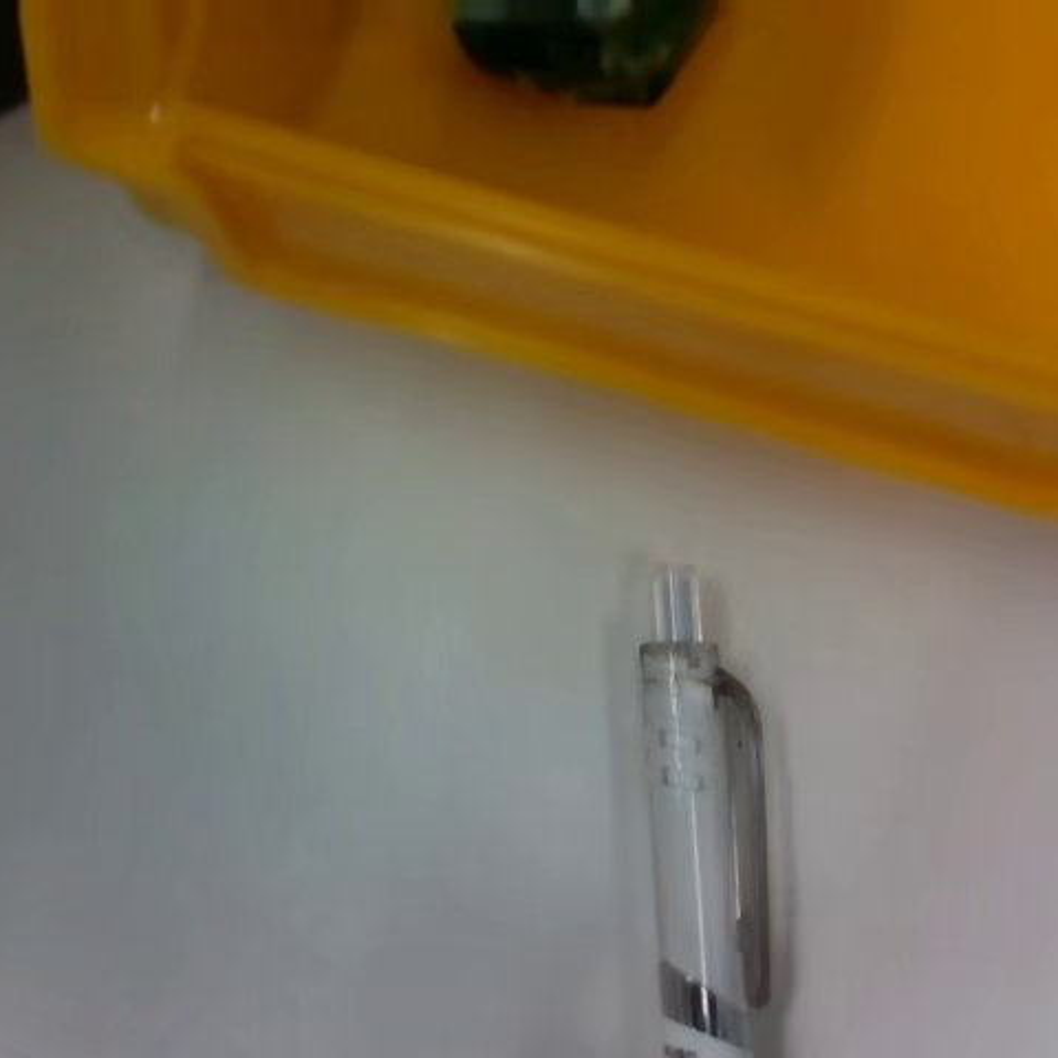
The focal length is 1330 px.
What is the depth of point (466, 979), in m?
0.192
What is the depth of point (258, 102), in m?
0.169
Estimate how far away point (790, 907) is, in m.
0.190
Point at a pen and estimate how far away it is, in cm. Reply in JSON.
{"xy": [702, 715], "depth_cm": 19.1}
